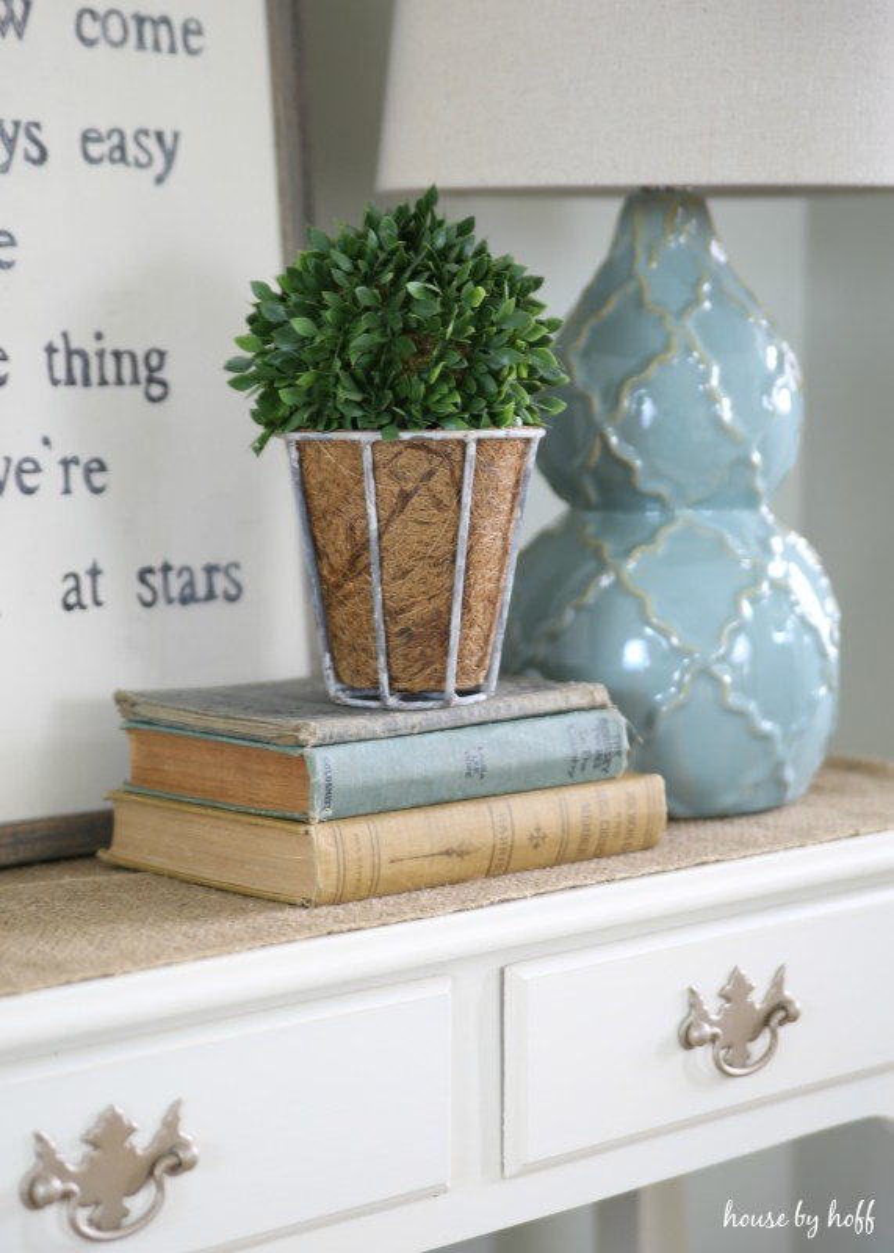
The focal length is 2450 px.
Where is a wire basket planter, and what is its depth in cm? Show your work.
Position in the image: (412, 559)
Endpoints: (403, 707), (418, 434)
Span in the image = √((418 - 403)² + (707 - 434)²) = 273 px
Real span ≈ 11.7 cm
Distance from the camera = focal length · real span / span in the image = 2450 · 11.7 / 273 = 105.0 cm
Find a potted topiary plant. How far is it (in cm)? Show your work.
Position in the image: (404, 442)
Endpoints: (390, 212), (418, 700)
Span in the image = √((418 - 390)² + (700 - 212)²) = 489 px
Real span ≈ 20.8 cm
Distance from the camera = focal length · real span / span in the image = 2450 · 20.8 / 489 = 104.2 cm
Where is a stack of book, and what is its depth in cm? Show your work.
Position in the image: (373, 787)
Endpoints: (115, 791), (659, 782)
Span in the image = √((659 - 115)² + (791 - 782)²) = 544 px
Real span ≈ 23.3 cm
Distance from the camera = focal length · real span / span in the image = 2450 · 23.3 / 544 = 104.9 cm
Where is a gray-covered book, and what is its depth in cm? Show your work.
Position in the image: (340, 722)
Endpoints: (124, 713), (608, 704)
Span in the image = √((608 - 124)² + (713 - 704)²) = 484 px
Real span ≈ 20.9 cm
Distance from the camera = focal length · real span / span in the image = 2450 · 20.9 / 484 = 105.8 cm
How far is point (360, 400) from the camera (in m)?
1.031
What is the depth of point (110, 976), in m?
0.936
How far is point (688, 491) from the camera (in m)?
1.193
